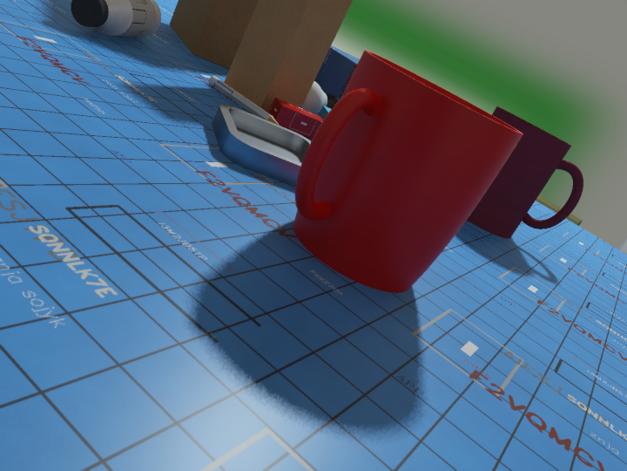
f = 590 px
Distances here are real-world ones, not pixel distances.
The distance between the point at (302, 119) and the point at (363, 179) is 11.9 inches.
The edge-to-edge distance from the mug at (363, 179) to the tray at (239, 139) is 1.7 inches.
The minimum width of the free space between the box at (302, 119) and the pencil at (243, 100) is 0.3 inches.
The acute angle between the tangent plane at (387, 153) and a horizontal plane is 88 degrees.
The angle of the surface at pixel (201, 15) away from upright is 0 degrees.
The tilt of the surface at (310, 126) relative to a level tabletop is 90 degrees.
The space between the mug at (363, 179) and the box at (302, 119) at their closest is 8.4 inches.
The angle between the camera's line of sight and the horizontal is 19 degrees.
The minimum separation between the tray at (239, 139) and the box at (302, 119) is 2.8 inches.
